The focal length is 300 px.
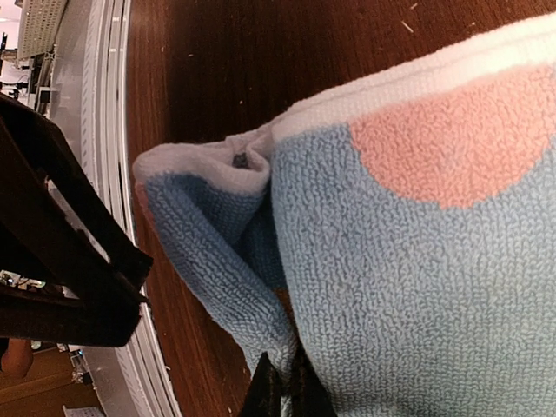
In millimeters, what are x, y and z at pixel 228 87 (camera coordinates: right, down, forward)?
(-21, -46, 107)

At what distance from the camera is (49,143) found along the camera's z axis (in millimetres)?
85

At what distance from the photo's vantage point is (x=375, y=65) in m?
0.071

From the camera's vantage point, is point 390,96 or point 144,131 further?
point 144,131

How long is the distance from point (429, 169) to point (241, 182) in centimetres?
5.0

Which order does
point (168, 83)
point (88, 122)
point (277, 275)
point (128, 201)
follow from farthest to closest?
point (88, 122), point (128, 201), point (168, 83), point (277, 275)

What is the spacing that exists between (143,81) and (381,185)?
158 mm

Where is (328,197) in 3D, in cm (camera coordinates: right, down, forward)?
(1.2, -0.2, 7.4)

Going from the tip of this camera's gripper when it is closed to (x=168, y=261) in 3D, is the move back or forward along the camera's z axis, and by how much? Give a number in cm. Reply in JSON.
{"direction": "forward", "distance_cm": 5.9}

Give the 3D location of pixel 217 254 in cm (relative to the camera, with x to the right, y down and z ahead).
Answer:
(-1.8, 1.3, 7.8)

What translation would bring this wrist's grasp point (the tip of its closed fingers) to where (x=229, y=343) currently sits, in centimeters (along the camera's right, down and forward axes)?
(-2.6, 0.8, 3.2)

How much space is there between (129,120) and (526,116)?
204mm

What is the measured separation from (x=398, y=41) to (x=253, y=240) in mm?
73

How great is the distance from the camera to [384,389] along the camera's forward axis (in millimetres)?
69

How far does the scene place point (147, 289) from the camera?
0.179 metres

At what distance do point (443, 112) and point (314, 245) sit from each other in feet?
0.151

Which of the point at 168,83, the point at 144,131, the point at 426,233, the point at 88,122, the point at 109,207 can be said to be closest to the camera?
the point at 426,233

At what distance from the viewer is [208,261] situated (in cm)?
7.7

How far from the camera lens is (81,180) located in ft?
0.299

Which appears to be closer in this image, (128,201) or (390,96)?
(390,96)

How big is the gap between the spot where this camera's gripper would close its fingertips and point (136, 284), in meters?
0.063

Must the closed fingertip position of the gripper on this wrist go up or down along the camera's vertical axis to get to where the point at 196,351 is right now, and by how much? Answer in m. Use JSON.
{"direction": "down", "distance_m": 0.026}

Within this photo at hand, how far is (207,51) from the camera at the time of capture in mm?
114

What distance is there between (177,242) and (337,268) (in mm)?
43

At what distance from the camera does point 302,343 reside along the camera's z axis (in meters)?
0.080

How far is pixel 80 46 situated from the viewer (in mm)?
275

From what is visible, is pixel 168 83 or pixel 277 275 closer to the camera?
pixel 277 275
